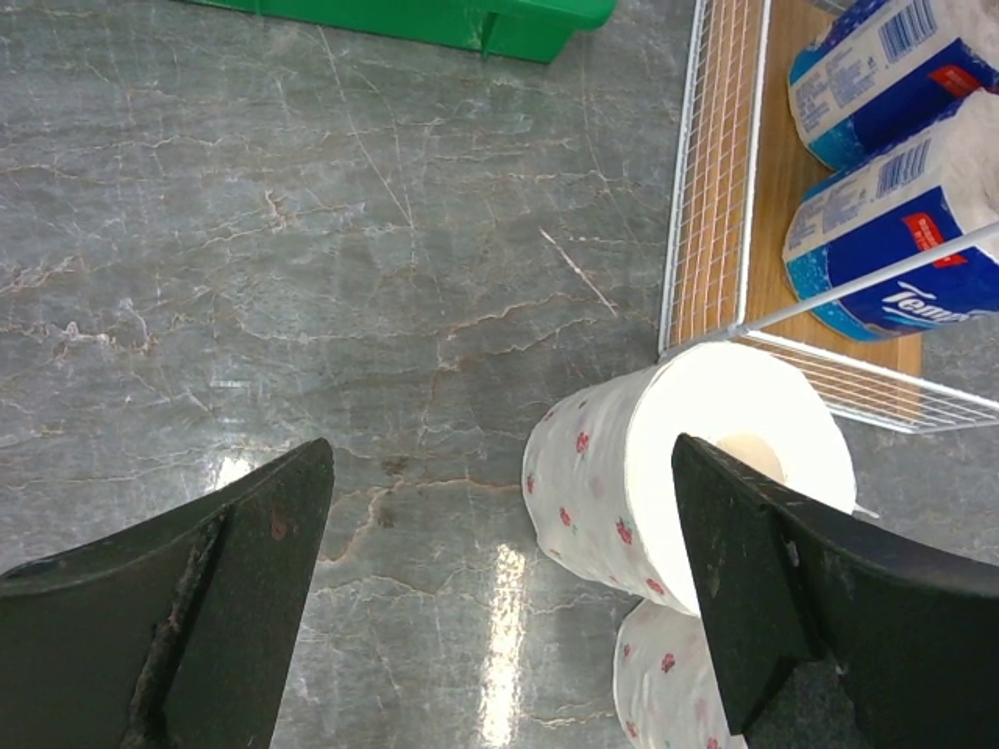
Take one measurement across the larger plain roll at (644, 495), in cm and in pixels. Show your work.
Physical size ≈ 14.6 cm
Opposite edges: (552, 556), (810, 388)
Apparent size = √((810 − 552)² + (556 − 388)²) = 308 px
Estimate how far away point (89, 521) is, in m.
0.27
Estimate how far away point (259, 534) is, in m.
0.11
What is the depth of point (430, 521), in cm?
31.4
